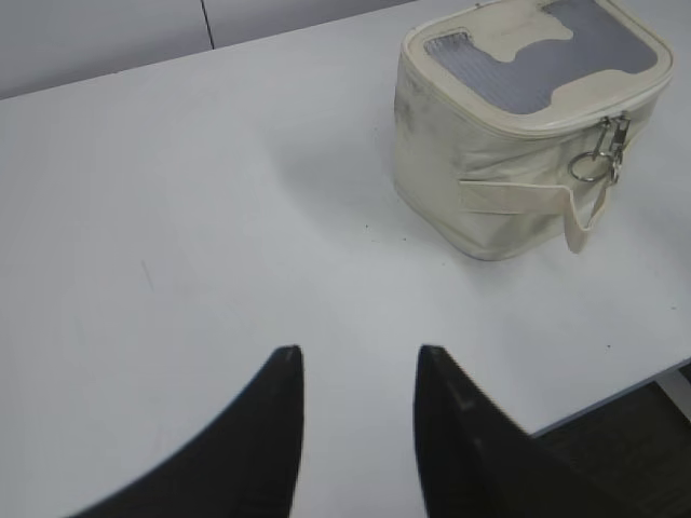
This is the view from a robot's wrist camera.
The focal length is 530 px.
| the bag at (526, 97) offset from gripper (L/R) (cm) | 11 to the right |
| camera depth of the bag at (526, 97) (cm) | 35 |
| Vertical direction from the gripper's centerline to the bag at (526, 97) in wrist view | up |
